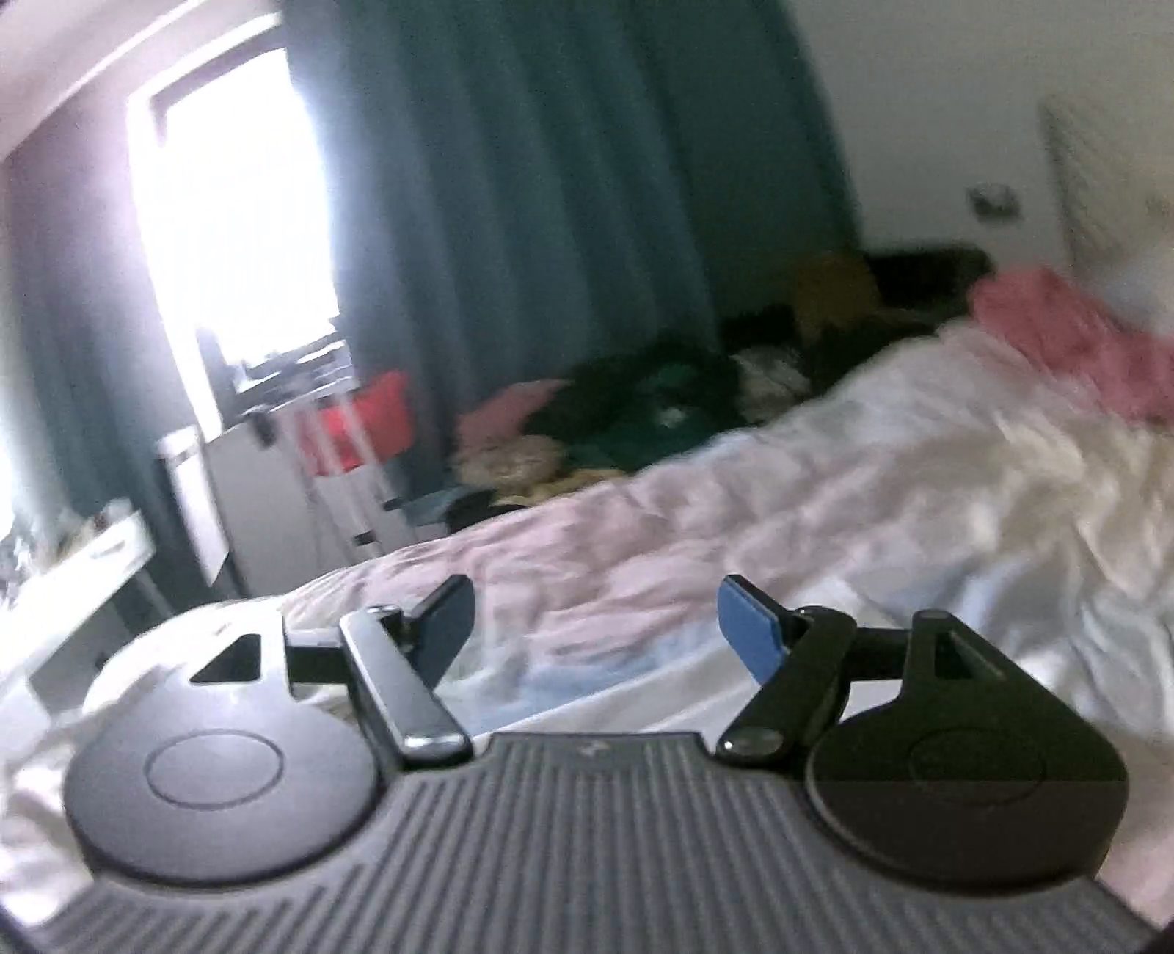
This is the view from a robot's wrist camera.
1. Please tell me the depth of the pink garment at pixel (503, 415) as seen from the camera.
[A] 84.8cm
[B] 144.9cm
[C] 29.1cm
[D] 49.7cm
[B] 144.9cm
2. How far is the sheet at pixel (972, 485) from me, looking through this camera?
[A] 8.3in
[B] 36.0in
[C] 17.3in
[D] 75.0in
[C] 17.3in
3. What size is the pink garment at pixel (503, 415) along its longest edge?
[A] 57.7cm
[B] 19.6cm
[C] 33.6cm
[C] 33.6cm
